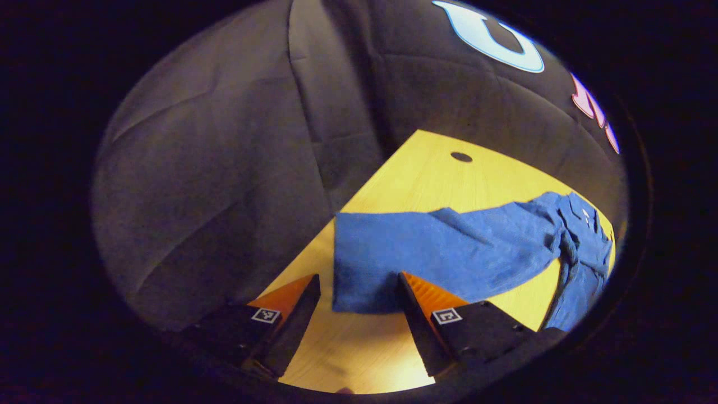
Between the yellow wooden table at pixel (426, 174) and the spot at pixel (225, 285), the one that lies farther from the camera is the spot at pixel (225, 285).
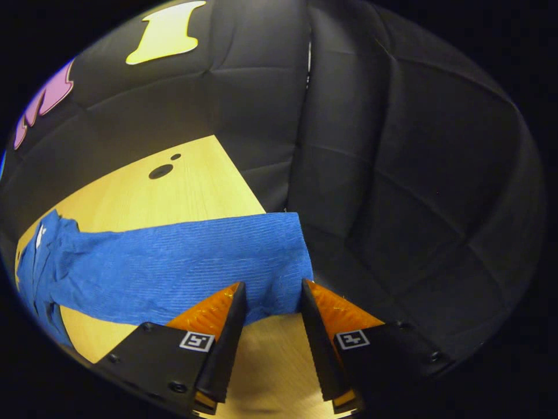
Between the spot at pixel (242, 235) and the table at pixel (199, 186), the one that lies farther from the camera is the table at pixel (199, 186).
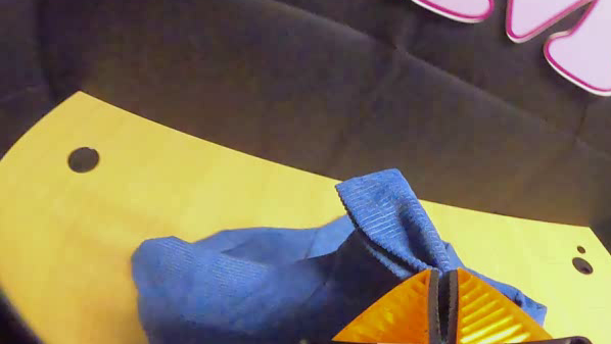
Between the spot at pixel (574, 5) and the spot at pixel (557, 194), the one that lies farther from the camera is the spot at pixel (557, 194).
